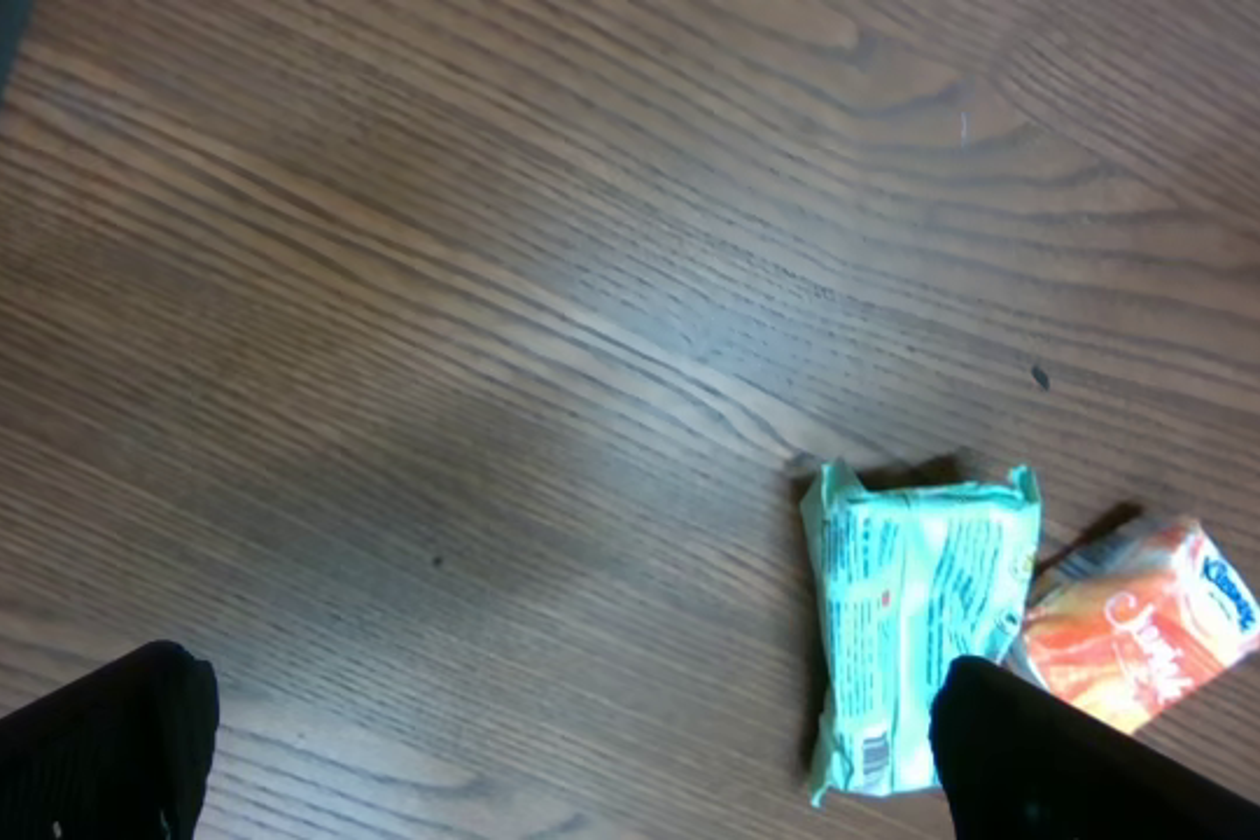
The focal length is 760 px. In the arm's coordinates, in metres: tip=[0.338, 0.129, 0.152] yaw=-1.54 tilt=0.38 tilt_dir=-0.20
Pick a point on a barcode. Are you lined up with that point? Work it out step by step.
Barcode: pixel (878, 745)
Spot straight below the gripper: (520, 482)
Gap right in the picture ≈ 0.119 m
Gap up in the picture ≈ -0.087 m
Picture right, in the arm's axes = (cos(yaw), sin(yaw)) = (cos(-1.54), sin(-1.54)) = (0.031, -1.000)
Picture up, in the arm's axes = (-sin(yaw), cos(yaw)) = (1.000, 0.031)
Move = gap right × picture right + gap up × picture up = 0.119 × (0.031, -1.000) + (-0.087) × (1.000, 0.031) = (-0.083, -0.122) m
Goal = tip + move = (0.338, 0.129) + (-0.083, -0.122) = (0.255, 0.007) m
Distance to move = √((-0.083)² + (-0.122)²) = 0.148 m
Lined up (within 0.02 m)? 0.148 ≥ 0.02, so no
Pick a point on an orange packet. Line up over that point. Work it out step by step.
Orange packet: pixel (1142, 621)
Spot straight below the gripper: (520, 482)
Gap right in the picture ≈ 0.206 m
Gap up in the picture ≈ -0.044 m
Picture right, in the arm's axes = (cos(yaw), sin(yaw)) = (cos(-1.54), sin(-1.54)) = (0.031, -1.000)
Picture up, in the arm's axes = (-sin(yaw), cos(yaw)) = (1.000, 0.031)
Move = gap right × picture right + gap up × picture up = 0.206 × (0.031, -1.000) + (-0.044) × (1.000, 0.031) = (-0.038, -0.207) m
Goal = tip + move = (0.338, 0.129) + (-0.038, -0.207) = (0.300, -0.078) m
Distance to move = √((-0.038)² + (-0.207)²) = 0.210 m
Lined up to begin with (within 0.02 m)? 0.210 ≥ 0.02, so no
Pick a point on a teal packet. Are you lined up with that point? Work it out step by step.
Teal packet: pixel (925, 549)
Spot straight below the gripper: (520, 482)
Gap right in the picture ≈ 0.128 m
Gap up in the picture ≈ -0.018 m
Picture right, in the arm's axes = (cos(yaw), sin(yaw)) = (cos(-1.54), sin(-1.54)) = (0.031, -1.000)
Picture up, in the arm's axes = (-sin(yaw), cos(yaw)) = (1.000, 0.031)
Move = gap right × picture right + gap up × picture up = 0.128 × (0.031, -1.000) + (-0.018) × (1.000, 0.031) = (-0.014, -0.129) m
Goal = tip + move = (0.338, 0.129) + (-0.014, -0.129) = (0.324, 0.000) m
Distance to move = √((-0.014)² + (-0.129)²) = 0.130 m
Lined up (within 0.02 m)? 0.130 ≥ 0.02, so no
